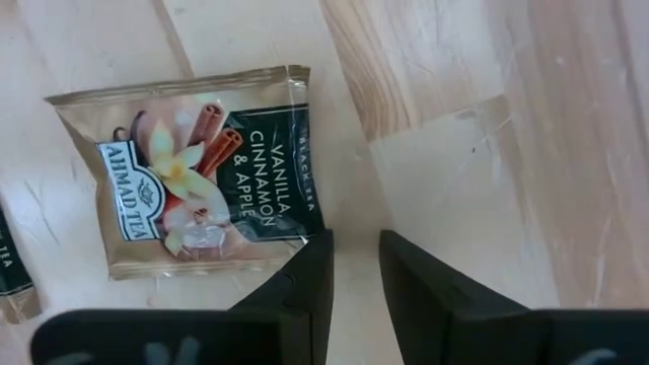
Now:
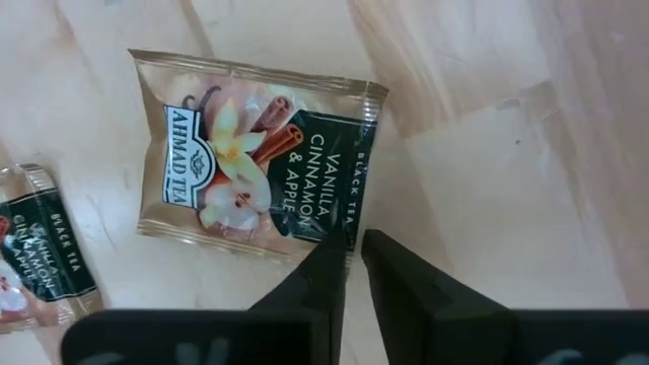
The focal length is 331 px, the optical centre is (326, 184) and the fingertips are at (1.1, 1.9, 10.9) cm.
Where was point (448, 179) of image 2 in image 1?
[411, 180]
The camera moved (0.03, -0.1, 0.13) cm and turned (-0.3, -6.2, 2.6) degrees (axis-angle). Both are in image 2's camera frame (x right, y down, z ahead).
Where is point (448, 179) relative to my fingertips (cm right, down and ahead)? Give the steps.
In image 1: (411, 180)
Lens distortion: small
Corrected for the turn = (411, 180) rotated by (0.3, 6.2, -2.6) degrees = (450, 173)
Shift in y = 173 - 179 = -6 px, too small to triangulate
Depth ≈ 9.0 cm
Right of the camera = (x - centre x) · depth / focal length = (448 - 326) · 9.0 / 331 = 3.3 cm
Down from the camera = (y - centre y) · depth / focal length = (179 - 184) · 9.0 / 331 = -0.1 cm
Offset = (right, down, depth) - fingertips = (3.3, -0.1, 9.0) - (1.1, 1.9, 10.9) = (2.2, -2.0, -1.9) cm
Between the fingers? no
